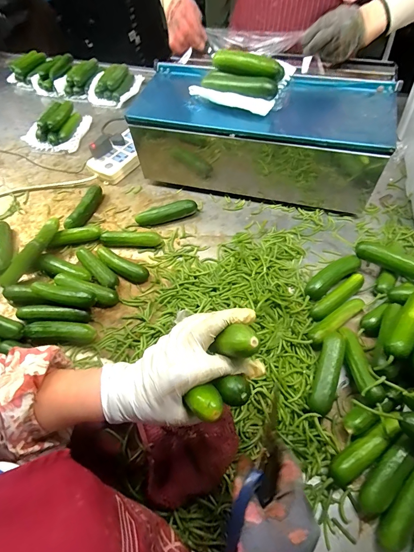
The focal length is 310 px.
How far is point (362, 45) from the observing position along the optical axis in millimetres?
598

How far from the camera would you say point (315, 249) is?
600mm

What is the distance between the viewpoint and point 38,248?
59.0 cm

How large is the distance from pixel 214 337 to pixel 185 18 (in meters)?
0.681

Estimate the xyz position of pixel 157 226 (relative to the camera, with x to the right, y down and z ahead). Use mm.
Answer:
(-105, -106, 658)

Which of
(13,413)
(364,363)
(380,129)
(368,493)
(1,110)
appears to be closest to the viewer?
(13,413)

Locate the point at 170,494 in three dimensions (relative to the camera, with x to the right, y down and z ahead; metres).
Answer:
(-0.044, 0.259, 0.364)

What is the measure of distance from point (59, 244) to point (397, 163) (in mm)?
763

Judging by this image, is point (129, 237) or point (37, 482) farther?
point (129, 237)

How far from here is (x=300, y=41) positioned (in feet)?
1.944

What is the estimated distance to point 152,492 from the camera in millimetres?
380

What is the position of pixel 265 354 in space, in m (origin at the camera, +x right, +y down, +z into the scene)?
(0.090, 0.120, 0.473)

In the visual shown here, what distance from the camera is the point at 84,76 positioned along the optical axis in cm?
90.7

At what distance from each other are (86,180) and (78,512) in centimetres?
68.7

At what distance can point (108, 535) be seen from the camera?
22.4 centimetres

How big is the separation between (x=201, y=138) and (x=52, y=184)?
39.1cm

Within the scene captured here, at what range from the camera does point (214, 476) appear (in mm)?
381

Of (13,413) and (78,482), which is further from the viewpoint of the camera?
(13,413)

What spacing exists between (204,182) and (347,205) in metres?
0.312

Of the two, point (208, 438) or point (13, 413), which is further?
point (208, 438)

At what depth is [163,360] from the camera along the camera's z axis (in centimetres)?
30.1

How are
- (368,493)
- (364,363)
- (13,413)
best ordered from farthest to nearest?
1. (364,363)
2. (368,493)
3. (13,413)

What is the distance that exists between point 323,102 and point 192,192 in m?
0.315
